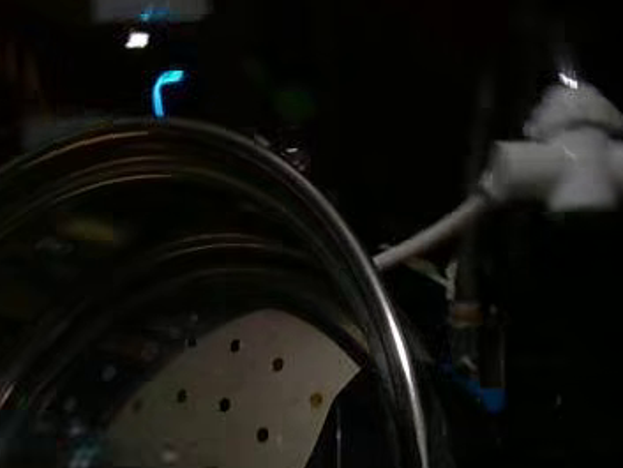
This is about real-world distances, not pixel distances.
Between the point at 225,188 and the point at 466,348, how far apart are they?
14.43 inches

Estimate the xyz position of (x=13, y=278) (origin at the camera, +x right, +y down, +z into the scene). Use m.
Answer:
(-0.073, 0.011, 0.178)

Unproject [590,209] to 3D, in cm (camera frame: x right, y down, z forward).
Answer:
(13.2, -1.2, 33.4)

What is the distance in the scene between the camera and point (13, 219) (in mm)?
168

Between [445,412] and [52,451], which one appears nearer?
[445,412]

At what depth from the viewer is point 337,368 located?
0.154 m

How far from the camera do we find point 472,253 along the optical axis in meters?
0.493

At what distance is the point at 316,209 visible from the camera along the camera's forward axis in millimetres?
103

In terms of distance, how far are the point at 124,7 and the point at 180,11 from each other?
44 mm

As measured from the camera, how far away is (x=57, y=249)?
0.575 feet

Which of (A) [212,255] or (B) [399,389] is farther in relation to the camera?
(A) [212,255]

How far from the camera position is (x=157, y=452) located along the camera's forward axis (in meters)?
0.176

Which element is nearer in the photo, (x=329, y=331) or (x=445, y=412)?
(x=445, y=412)

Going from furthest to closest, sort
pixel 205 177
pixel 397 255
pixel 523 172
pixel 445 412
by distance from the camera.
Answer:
pixel 397 255, pixel 523 172, pixel 205 177, pixel 445 412

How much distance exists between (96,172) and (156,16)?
441mm

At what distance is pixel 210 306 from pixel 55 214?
0.042 m

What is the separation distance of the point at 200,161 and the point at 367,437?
80 mm

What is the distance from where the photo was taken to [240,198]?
0.483 feet

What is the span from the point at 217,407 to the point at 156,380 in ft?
0.069

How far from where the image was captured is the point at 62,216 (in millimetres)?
170

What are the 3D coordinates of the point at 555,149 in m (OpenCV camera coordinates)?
(0.118, -0.041, 0.343)

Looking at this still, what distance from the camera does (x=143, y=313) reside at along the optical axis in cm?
18.3

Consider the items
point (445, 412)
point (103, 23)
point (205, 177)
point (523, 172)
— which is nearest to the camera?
point (445, 412)
